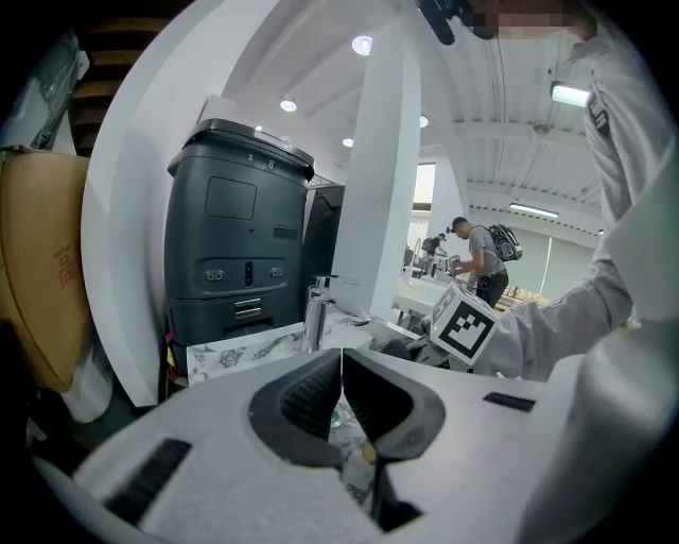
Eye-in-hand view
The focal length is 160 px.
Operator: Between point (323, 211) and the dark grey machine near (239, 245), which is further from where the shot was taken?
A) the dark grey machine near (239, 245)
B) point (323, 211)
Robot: B)
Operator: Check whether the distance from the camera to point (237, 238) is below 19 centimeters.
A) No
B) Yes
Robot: A)
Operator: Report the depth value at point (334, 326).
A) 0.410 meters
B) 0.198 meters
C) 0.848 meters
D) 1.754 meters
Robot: A)
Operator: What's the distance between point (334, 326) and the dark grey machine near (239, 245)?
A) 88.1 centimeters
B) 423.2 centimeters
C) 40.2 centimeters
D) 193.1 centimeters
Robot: C)
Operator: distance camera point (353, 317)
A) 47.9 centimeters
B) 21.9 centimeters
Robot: B)
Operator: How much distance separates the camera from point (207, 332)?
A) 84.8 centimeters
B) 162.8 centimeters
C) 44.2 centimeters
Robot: C)
